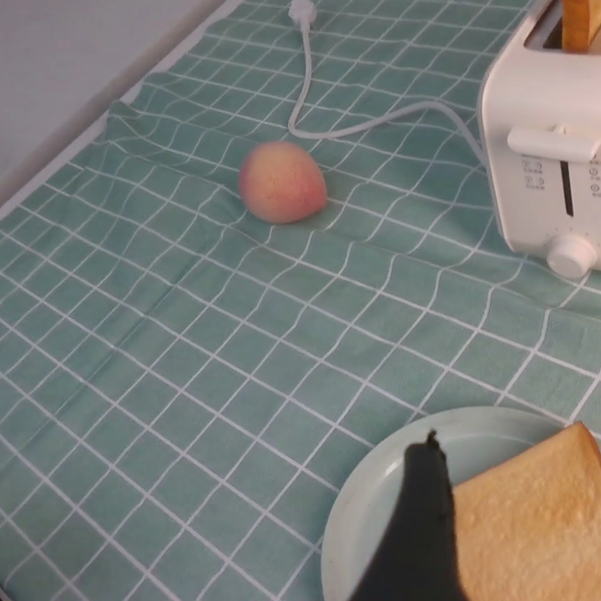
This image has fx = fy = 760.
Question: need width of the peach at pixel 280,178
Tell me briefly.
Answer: I'd say 7.5 centimeters.

